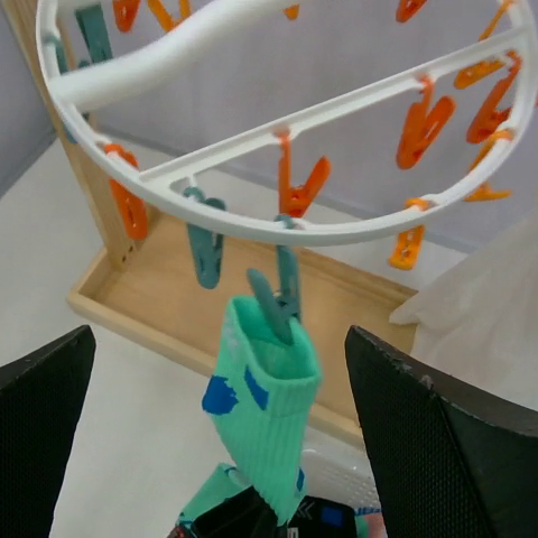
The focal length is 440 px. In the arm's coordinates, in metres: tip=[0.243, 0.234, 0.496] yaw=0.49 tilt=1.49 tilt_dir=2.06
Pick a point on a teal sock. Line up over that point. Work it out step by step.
Teal sock: pixel (265, 383)
Going straight down, the gripper lands at: (226, 455)
Offset right in the image ≈ 0.021 m
Offset up in the image ≈ 0.015 m
Image right, in the arm's axes = (cos(yaw), sin(yaw)) = (cos(0.49), sin(0.49)) = (0.882, 0.471)
Image up, in the arm's axes = (-sin(yaw), cos(yaw)) = (-0.471, 0.882)
Move = offset right * image right + offset up * image up = 0.021 * (0.882, 0.471) + 0.015 * (-0.471, 0.882) = (0.011, 0.023) m
Target = tip + move = (0.243, 0.234) + (0.011, 0.023) = (0.254, 0.257) m
Length of the move = sqrt(0.011^2 + 0.023^2) = 0.025 m
Lined up to begin with (within 0.02 m)? 0.025 >= 0.02, so no
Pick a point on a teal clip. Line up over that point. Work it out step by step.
Teal clip: pixel (207, 243)
Going straight down, the gripper lands at: (226, 455)
Offset right in the image ≈ -0.009 m
Offset up in the image ≈ 0.096 m
Image right, in the arm's axes = (cos(yaw), sin(yaw)) = (cos(0.49), sin(0.49)) = (0.882, 0.471)
Image up, in the arm's axes = (-sin(yaw), cos(yaw)) = (-0.471, 0.882)
Move = offset right * image right + offset up * image up = -0.009 * (0.882, 0.471) + 0.096 * (-0.471, 0.882) = (-0.053, 0.080) m
Target = tip + move = (0.243, 0.234) + (-0.053, 0.080) = (0.190, 0.314) m
Length of the move = sqrt((-0.053)^2 + 0.080^2) = 0.096 m
Lined up to begin with (within 0.02 m)? 0.096 >= 0.02, so no
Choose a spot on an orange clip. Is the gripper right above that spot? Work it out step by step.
Orange clip: pixel (416, 135)
Going straight down, the gripper lands at: (226, 455)
Offset right in the image ≈ 0.134 m
Offset up in the image ≈ 0.181 m
Image right, in the arm's axes = (cos(yaw), sin(yaw)) = (cos(0.49), sin(0.49)) = (0.882, 0.471)
Image up, in the arm's axes = (-sin(yaw), cos(yaw)) = (-0.471, 0.882)
Move = offset right * image right + offset up * image up = 0.134 * (0.882, 0.471) + 0.181 * (-0.471, 0.882) = (0.033, 0.223) m
Target = tip + move = (0.243, 0.234) + (0.033, 0.223) = (0.276, 0.457) m
Length of the move = sqrt(0.033^2 + 0.223^2) = 0.225 m
Lined up (within 0.02 m)? 0.225 >= 0.02, so no
